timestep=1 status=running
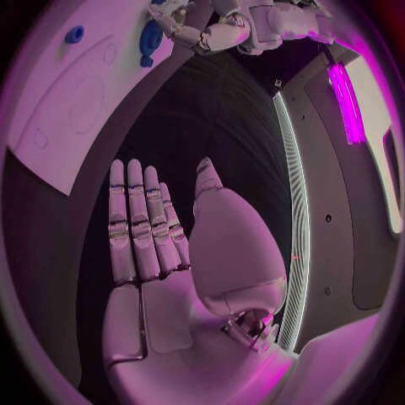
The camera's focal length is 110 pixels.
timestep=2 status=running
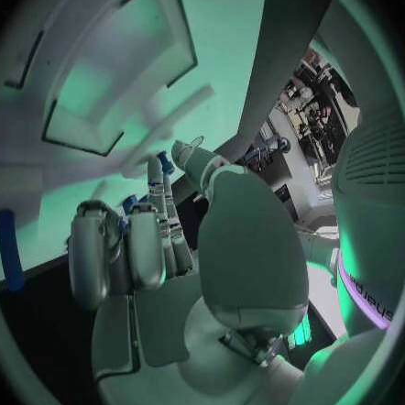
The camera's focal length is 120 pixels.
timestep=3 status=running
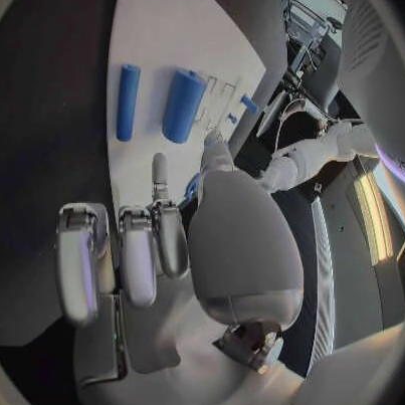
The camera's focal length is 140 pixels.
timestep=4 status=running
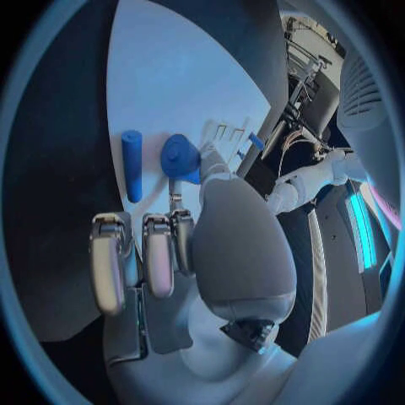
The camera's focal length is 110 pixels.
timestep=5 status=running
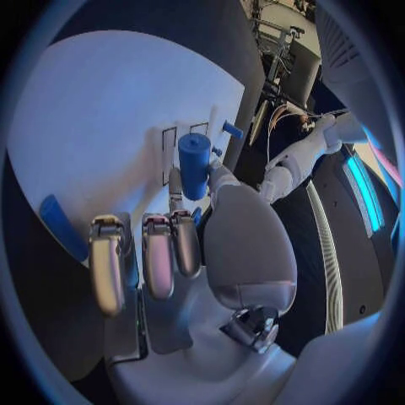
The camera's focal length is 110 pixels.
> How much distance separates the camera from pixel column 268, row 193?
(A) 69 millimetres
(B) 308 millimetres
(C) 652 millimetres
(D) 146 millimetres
(B) 308 millimetres
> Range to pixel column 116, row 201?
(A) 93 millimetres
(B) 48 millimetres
(A) 93 millimetres
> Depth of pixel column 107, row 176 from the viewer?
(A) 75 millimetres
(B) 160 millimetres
(A) 75 millimetres
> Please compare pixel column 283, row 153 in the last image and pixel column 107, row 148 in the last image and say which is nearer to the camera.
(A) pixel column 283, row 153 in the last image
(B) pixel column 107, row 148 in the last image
(B) pixel column 107, row 148 in the last image
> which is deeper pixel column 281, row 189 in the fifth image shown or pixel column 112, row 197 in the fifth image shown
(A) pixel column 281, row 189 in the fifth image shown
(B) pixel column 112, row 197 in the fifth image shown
(A) pixel column 281, row 189 in the fifth image shown
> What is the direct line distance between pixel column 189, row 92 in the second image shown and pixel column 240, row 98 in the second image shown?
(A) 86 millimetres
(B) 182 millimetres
(A) 86 millimetres
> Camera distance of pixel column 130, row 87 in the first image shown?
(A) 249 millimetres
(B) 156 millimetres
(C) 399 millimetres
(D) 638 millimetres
(B) 156 millimetres
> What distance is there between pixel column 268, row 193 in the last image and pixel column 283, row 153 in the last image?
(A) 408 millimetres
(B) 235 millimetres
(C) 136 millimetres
(C) 136 millimetres
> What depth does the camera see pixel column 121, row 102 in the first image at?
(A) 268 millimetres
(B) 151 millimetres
(B) 151 millimetres
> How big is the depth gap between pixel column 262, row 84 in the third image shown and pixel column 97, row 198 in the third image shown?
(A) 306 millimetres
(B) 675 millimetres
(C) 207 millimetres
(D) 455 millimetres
(C) 207 millimetres
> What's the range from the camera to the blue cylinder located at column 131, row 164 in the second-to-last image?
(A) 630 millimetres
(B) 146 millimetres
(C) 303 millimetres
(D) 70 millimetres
(D) 70 millimetres
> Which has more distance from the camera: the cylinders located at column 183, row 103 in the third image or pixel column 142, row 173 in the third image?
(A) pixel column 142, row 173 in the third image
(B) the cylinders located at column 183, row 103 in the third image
(A) pixel column 142, row 173 in the third image
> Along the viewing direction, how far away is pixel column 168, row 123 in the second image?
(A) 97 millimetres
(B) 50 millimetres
(A) 97 millimetres
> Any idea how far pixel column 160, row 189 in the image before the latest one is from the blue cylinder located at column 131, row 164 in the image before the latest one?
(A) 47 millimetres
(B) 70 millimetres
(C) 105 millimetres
(B) 70 millimetres
